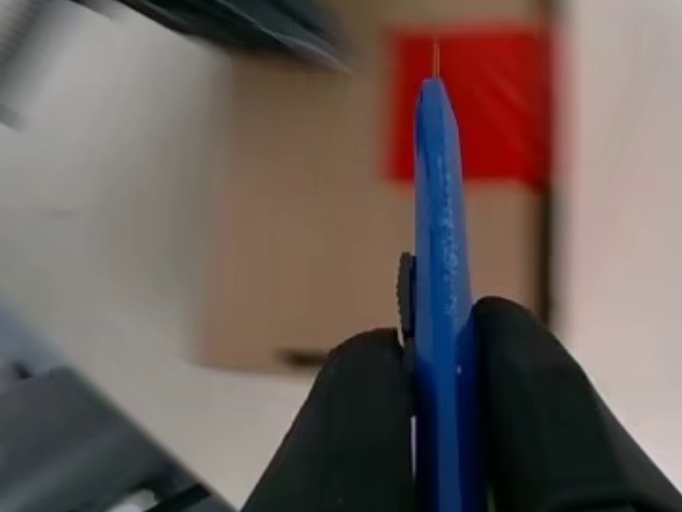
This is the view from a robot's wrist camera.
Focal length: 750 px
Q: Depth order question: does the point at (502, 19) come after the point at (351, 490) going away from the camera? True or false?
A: True.
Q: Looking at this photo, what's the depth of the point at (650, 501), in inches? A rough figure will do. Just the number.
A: 2
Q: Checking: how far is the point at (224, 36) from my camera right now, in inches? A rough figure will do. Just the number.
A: 8
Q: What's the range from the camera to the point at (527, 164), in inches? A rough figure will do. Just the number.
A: 7
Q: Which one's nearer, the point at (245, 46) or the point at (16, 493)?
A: point at (245, 46)
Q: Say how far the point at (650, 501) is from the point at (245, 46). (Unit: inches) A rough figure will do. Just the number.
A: 7
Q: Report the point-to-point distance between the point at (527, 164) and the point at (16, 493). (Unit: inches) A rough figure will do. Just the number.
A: 15
